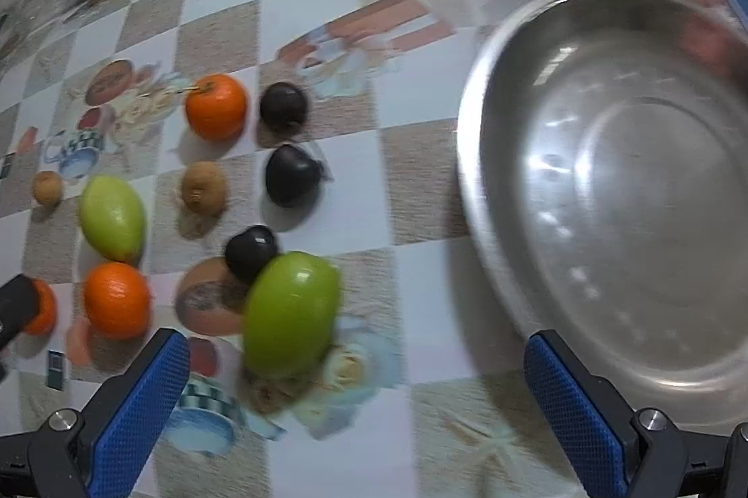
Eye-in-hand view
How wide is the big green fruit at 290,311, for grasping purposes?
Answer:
3.4 centimetres
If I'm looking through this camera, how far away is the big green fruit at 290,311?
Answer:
14.7 centimetres
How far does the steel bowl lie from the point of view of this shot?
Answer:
16.3 centimetres
